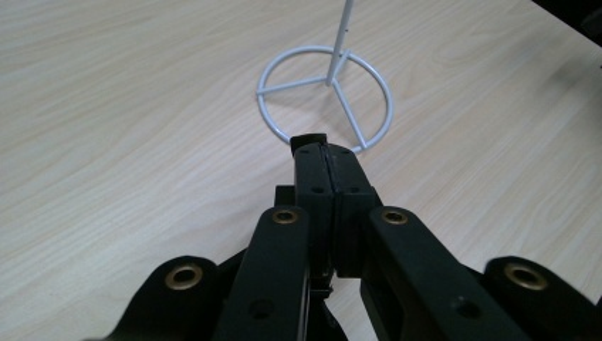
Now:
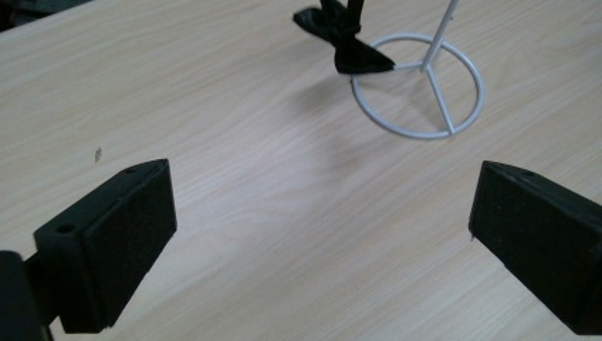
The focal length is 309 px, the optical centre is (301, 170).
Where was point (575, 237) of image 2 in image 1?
on the gripper
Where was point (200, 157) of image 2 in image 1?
[78, 201]
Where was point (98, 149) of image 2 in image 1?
out of view
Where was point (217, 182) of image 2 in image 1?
[101, 230]
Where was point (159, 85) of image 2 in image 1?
[20, 116]
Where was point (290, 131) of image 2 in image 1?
[190, 160]
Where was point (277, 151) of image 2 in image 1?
[175, 184]
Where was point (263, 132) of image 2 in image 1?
[157, 164]
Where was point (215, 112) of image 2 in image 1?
[96, 145]
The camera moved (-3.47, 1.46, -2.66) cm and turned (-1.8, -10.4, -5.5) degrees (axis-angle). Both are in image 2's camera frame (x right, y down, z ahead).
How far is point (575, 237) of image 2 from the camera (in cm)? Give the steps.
In image 1: it moves with the camera, so can't triangulate
Depth ≈ 6.2 cm
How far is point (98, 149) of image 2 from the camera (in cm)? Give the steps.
In image 1: out of view, so can't triangulate
Depth ≈ 30.2 cm
